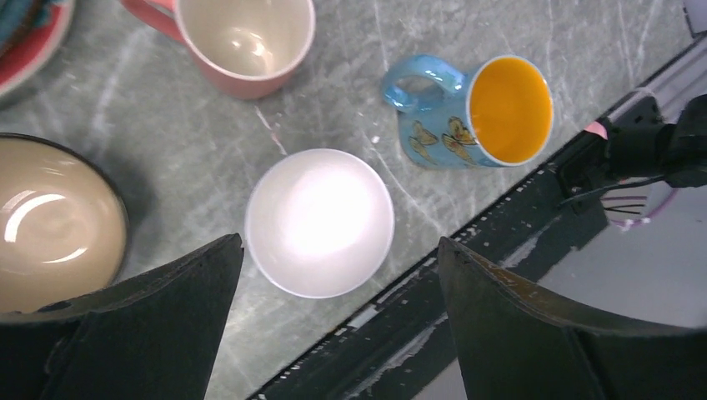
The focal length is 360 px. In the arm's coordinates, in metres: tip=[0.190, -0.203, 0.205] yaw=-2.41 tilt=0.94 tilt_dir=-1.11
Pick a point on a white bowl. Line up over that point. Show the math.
White bowl: pixel (320, 222)
Spot straight below the gripper: (279, 223)
Error right in the picture ≈ 0.038 m
Error up in the picture ≈ 0.001 m
Picture right, in the arm's axes = (cos(yaw), sin(yaw)) = (cos(-2.41), sin(-2.41)) = (-0.744, -0.668)
Picture up, in the arm's axes = (-sin(yaw), cos(yaw)) = (0.668, -0.744)
Move = error right * picture right + error up * picture up = 0.038 * (-0.744, -0.668) + 0.001 * (0.668, -0.744) = (-0.028, -0.026) m
Target = tip + move = (0.190, -0.203) + (-0.028, -0.026) = (0.162, -0.229) m
Length of the move = sqrt((-0.028)^2 + (-0.026)^2) = 0.038 m
Lined up before moving (within 0.02 m)? 0.038 >= 0.02, so no
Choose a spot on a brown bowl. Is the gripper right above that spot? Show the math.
Brown bowl: pixel (50, 221)
Spot straight below the gripper: (279, 223)
Error right in the picture ≈ -0.162 m
Error up in the picture ≈ 0.001 m
Picture right, in the arm's axes = (cos(yaw), sin(yaw)) = (cos(-2.41), sin(-2.41)) = (-0.744, -0.668)
Picture up, in the arm's axes = (-sin(yaw), cos(yaw)) = (0.668, -0.744)
Move = error right * picture right + error up * picture up = -0.162 * (-0.744, -0.668) + 0.001 * (0.668, -0.744) = (0.121, 0.107) m
Target = tip + move = (0.190, -0.203) + (0.121, 0.107) = (0.311, -0.096) m
Length of the move = sqrt(0.121^2 + 0.107^2) = 0.162 m
Lined up (within 0.02 m)? 0.162 >= 0.02, so no
